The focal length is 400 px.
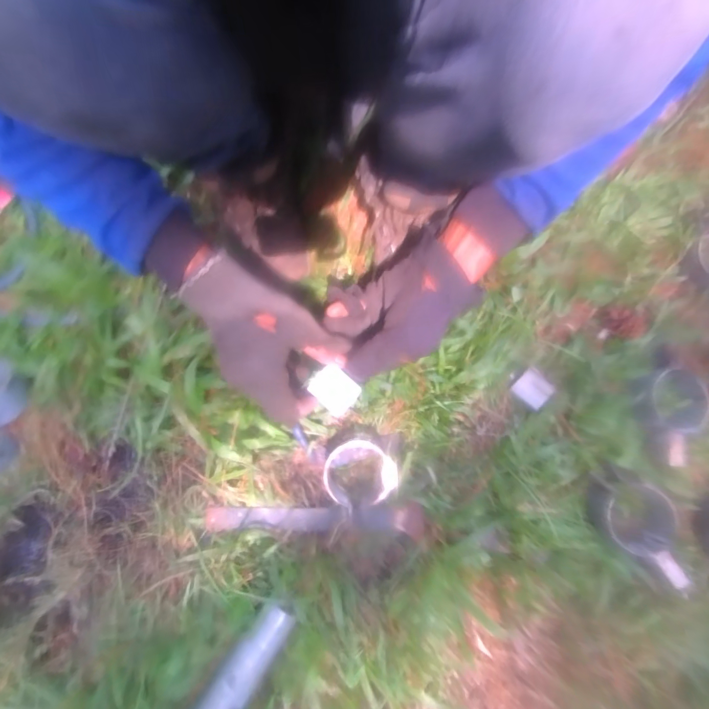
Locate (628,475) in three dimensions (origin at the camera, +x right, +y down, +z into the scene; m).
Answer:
(0.337, 0.150, 0.487)

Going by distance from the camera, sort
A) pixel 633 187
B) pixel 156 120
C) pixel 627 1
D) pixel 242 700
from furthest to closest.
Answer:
pixel 633 187, pixel 242 700, pixel 156 120, pixel 627 1

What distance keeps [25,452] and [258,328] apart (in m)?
0.43

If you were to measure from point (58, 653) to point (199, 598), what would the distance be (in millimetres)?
183

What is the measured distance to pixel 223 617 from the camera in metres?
0.47

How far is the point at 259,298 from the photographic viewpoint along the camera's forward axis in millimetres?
362

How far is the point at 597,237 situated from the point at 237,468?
0.58 m

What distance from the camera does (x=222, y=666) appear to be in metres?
0.45

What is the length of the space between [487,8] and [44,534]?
0.71 meters

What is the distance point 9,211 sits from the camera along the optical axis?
0.57m

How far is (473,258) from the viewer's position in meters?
0.37

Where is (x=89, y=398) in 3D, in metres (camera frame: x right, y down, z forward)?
(-0.354, 0.059, 0.529)

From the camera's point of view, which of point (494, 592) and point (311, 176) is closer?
point (494, 592)

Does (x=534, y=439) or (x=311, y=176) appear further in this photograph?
(x=311, y=176)

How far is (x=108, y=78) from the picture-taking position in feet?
0.66

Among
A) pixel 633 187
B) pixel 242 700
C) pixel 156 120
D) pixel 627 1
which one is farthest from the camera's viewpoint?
pixel 633 187

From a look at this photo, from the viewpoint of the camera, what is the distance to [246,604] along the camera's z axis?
47.5 cm

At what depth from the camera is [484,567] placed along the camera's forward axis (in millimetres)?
471

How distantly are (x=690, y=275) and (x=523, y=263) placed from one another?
0.720 feet

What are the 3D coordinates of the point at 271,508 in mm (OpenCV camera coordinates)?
(-109, 201, 517)

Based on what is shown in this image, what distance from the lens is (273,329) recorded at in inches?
14.18

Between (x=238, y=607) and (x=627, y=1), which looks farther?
(x=238, y=607)

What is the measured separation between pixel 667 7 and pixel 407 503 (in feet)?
1.59
